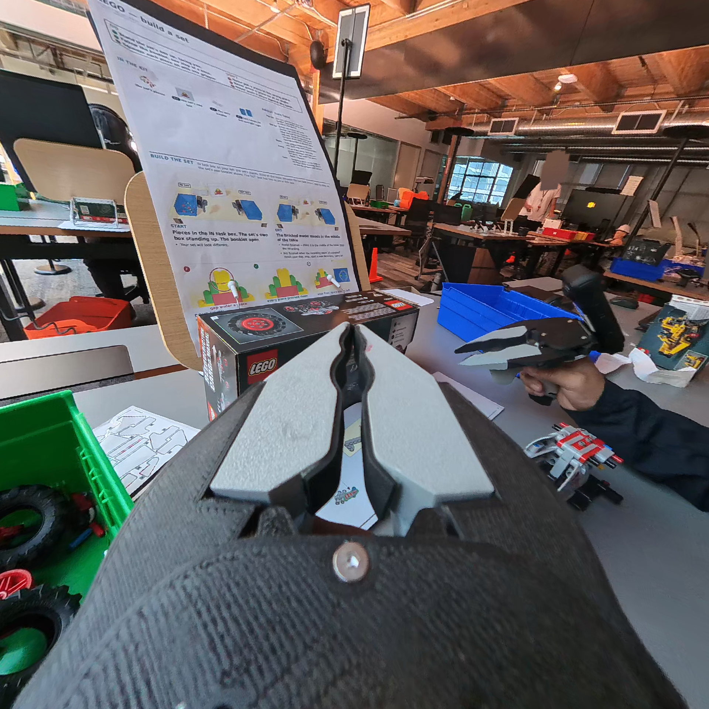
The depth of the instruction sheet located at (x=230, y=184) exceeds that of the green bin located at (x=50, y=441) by 15.1 cm.
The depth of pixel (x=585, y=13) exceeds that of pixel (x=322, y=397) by 274.5 cm.
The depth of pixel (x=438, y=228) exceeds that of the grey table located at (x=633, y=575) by 310.8 cm.
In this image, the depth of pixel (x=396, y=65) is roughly 453.7 cm.
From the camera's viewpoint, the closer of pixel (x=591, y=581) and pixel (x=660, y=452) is pixel (x=591, y=581).
